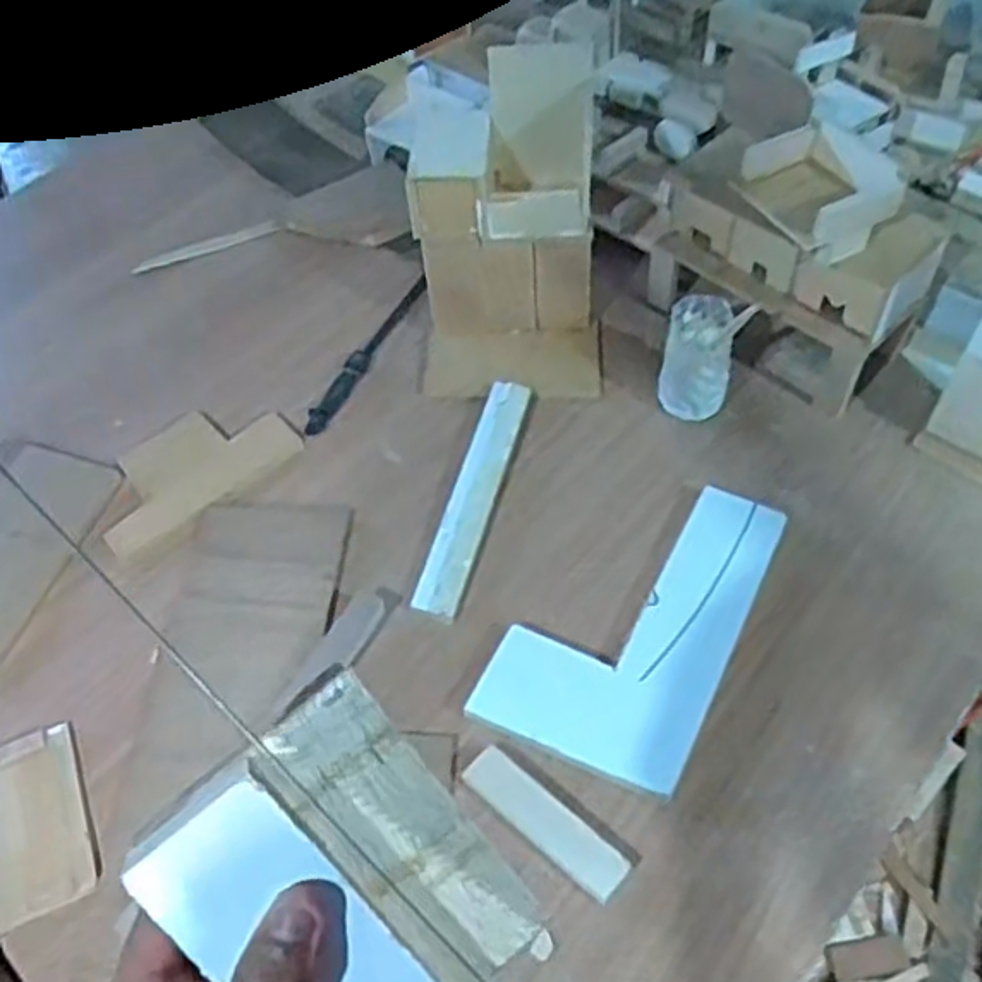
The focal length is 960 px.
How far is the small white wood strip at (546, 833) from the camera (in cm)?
71.4
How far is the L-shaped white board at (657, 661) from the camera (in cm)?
80.7
